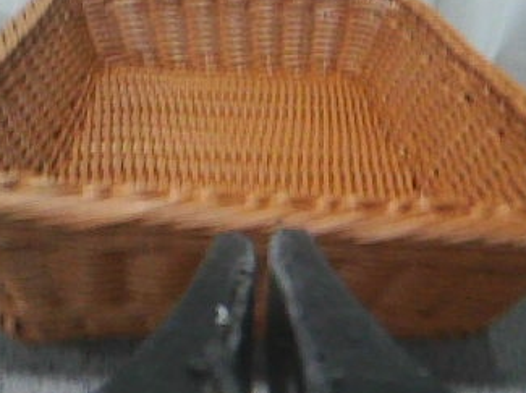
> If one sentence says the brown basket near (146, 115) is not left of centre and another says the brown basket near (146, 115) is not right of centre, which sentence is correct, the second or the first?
the second
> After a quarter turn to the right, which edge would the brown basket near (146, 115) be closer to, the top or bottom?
top
